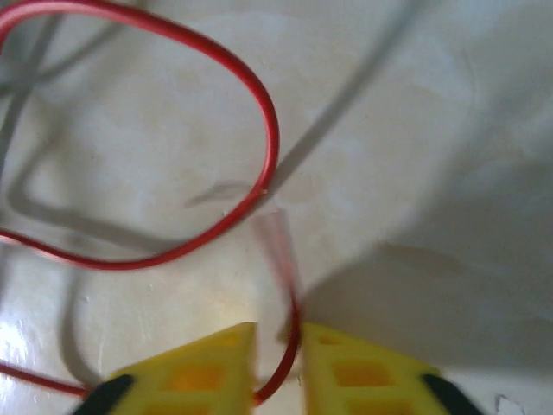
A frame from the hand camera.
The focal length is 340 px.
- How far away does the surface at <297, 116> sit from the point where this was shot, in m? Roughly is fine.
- around 0.09 meters
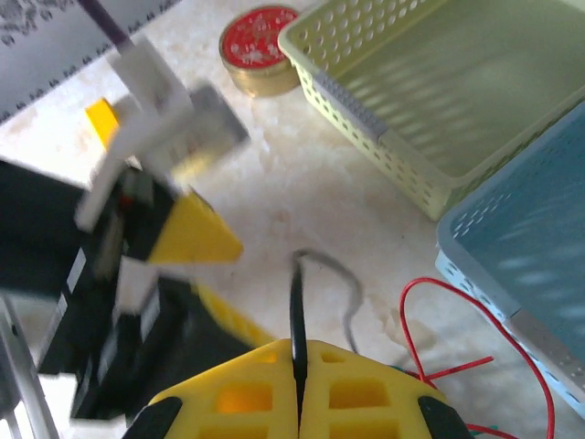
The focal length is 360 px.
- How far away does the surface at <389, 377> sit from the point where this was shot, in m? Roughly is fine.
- around 0.07 meters
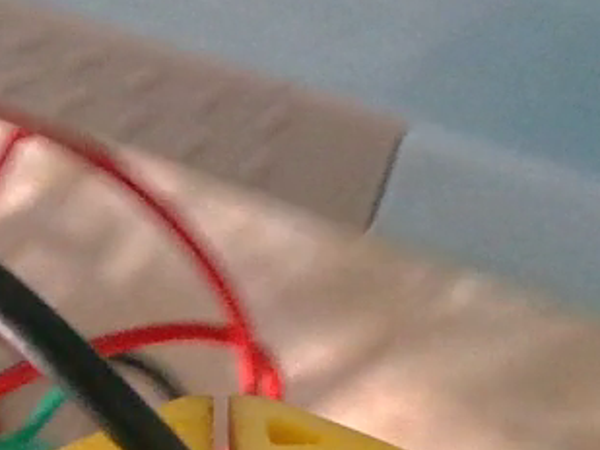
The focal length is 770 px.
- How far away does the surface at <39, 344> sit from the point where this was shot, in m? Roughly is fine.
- around 0.05 meters
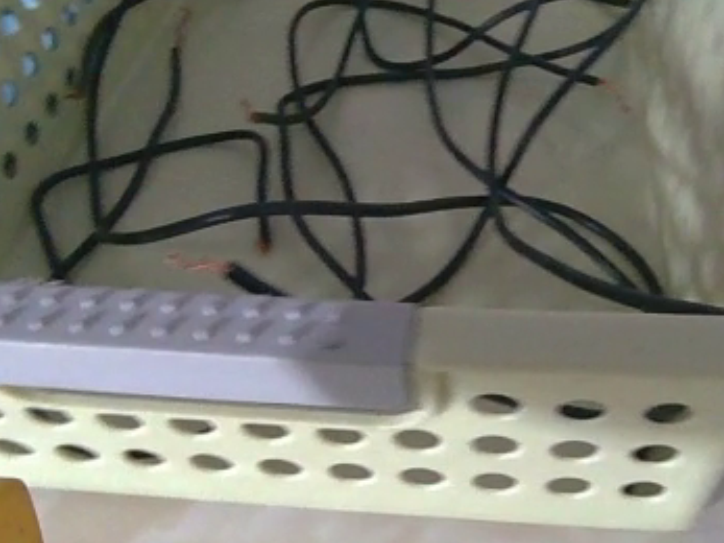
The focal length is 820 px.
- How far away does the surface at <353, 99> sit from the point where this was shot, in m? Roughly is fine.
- around 0.29 meters
